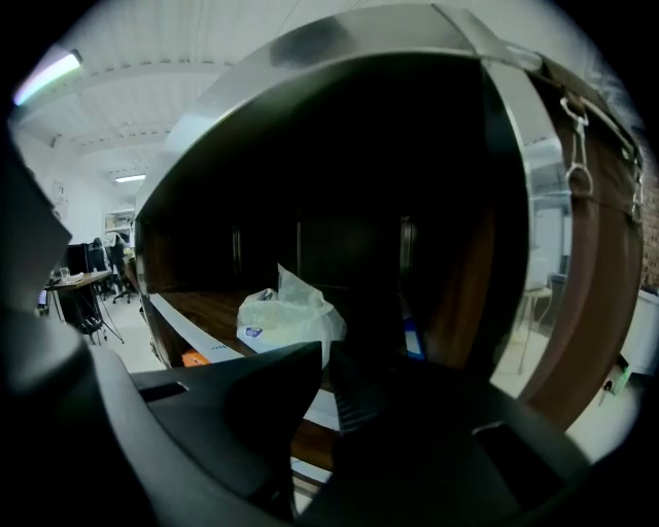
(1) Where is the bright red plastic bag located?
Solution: The plastic bag is white, not red; it is inside the dark compartment.
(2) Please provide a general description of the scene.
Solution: A black gripper faces a dark, open compartment with a metallic-looking frame, in which a whitish plastic bag rests on a brown wooden surface. To the left, a bright room with a white ceiling, lights, a desk and office chairs is visible. To the right are a brown outer side with a metal clip hanging from it and part of a brick wall.
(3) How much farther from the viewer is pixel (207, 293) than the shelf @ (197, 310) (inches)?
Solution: 4.4
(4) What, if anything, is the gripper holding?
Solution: The gripper does not appear to be holding anything.
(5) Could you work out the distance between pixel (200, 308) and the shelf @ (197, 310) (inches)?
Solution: 0.5
